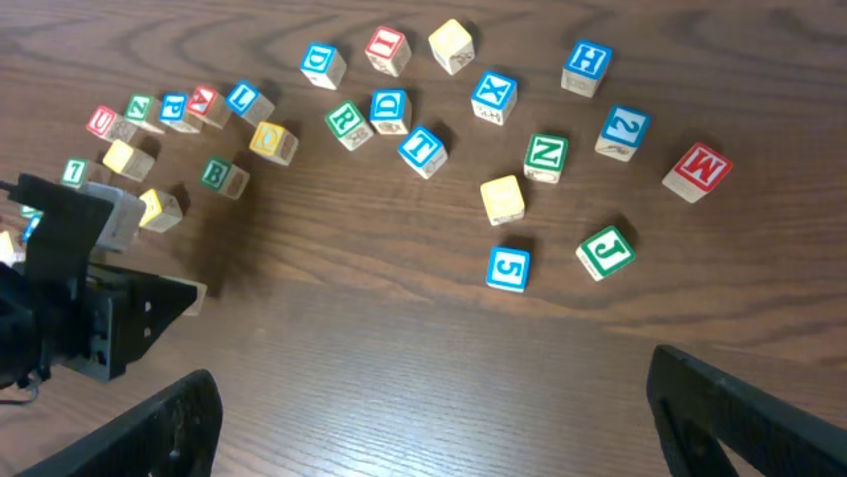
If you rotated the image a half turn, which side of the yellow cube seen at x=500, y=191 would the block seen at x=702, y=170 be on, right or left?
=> left
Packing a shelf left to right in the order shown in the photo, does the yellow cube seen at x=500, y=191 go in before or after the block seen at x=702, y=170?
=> before
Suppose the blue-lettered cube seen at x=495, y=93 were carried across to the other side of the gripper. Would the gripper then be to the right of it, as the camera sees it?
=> yes
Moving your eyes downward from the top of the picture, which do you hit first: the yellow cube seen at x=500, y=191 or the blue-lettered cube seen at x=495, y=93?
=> the blue-lettered cube
